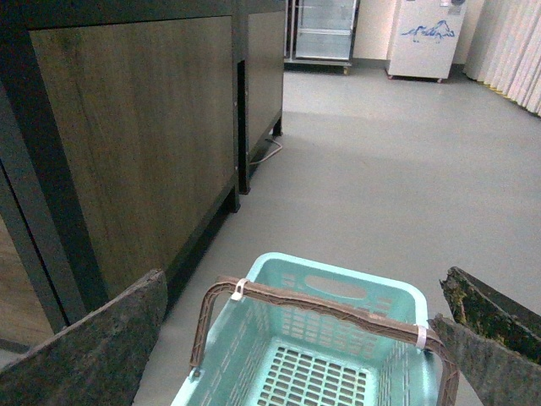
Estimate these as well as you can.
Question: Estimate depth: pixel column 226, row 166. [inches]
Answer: About 36.8 inches from the camera.

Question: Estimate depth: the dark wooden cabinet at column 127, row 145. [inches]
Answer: About 18.6 inches from the camera.

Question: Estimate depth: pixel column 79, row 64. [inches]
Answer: About 14.3 inches from the camera.

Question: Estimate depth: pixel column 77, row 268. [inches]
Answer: About 16.0 inches from the camera.

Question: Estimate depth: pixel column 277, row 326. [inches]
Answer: About 25.3 inches from the camera.

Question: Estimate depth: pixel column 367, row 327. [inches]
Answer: About 13.6 inches from the camera.

